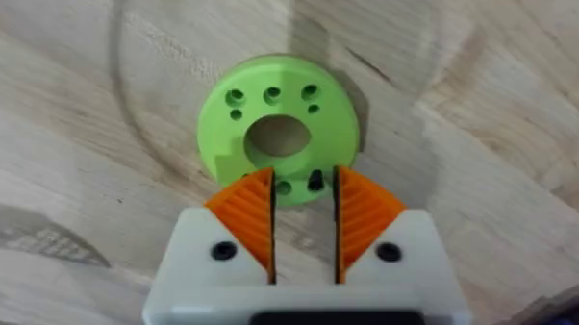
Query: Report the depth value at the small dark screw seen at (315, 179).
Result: 200 millimeters
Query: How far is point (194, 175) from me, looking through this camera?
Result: 227 millimeters
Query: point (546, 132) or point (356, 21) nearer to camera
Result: point (356, 21)
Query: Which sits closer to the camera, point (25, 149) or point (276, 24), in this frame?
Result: point (276, 24)
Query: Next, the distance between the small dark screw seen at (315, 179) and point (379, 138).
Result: 47 millimeters
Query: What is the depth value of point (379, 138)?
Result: 210 millimeters
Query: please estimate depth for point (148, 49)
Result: 185 millimeters
